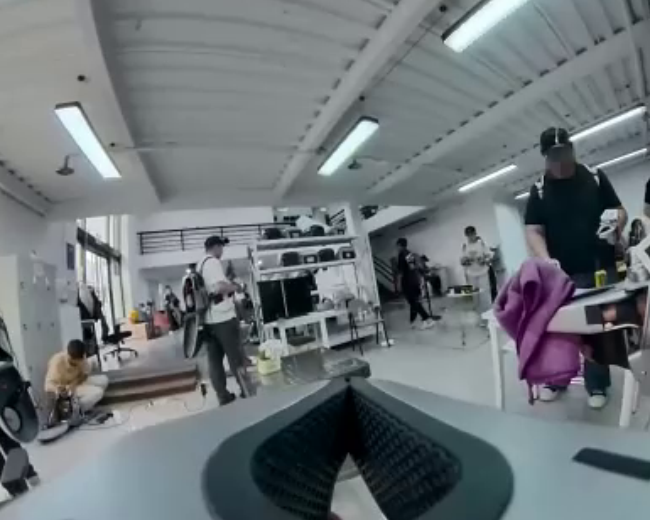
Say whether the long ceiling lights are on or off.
The ceiling lights are on.
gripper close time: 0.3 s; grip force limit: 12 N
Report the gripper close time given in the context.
The gripper close time is 0.3 s.
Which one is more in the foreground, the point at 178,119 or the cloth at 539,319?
The cloth at 539,319.
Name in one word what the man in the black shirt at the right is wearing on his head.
Cap
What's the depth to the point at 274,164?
About 3.64 m.
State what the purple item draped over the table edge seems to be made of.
It seems to be made of soft fabric.
